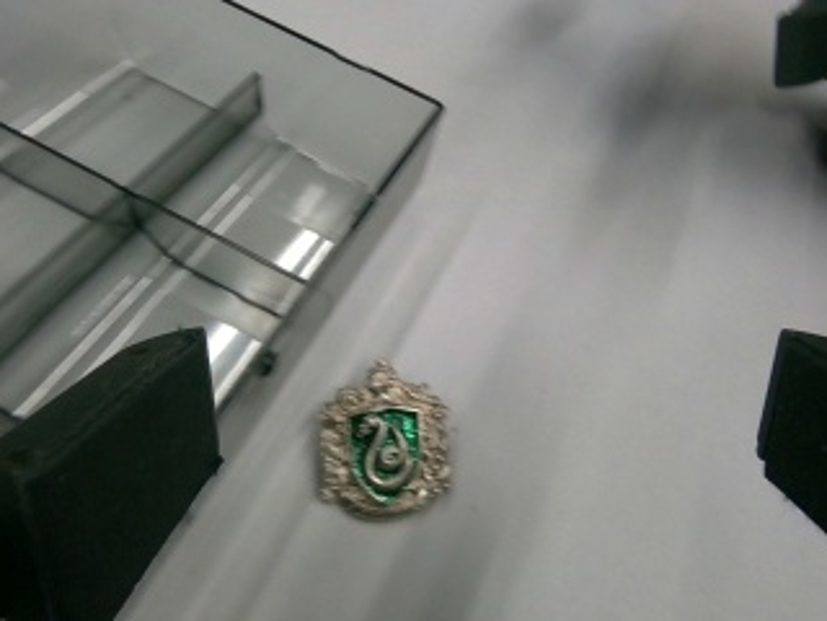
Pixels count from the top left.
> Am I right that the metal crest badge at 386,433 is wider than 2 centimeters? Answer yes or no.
yes
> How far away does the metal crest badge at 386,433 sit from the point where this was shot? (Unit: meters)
0.144
